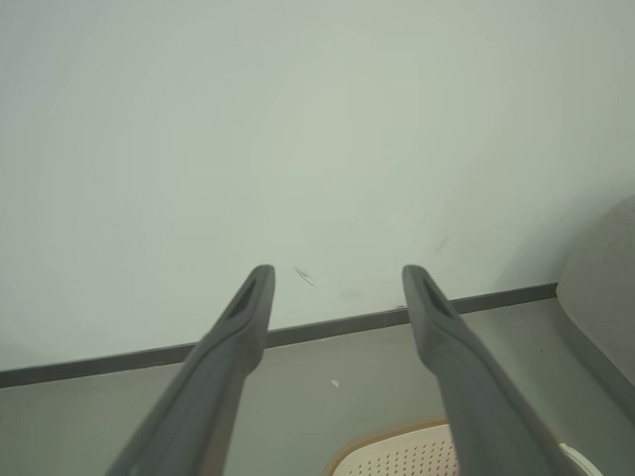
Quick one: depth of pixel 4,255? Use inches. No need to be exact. 20 inches.
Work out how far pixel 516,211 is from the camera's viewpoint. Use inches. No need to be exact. 21 inches.
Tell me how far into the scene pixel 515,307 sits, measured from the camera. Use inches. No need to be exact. 26 inches.
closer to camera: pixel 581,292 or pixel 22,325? Pixel 581,292.
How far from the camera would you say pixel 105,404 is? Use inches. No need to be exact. 23 inches.
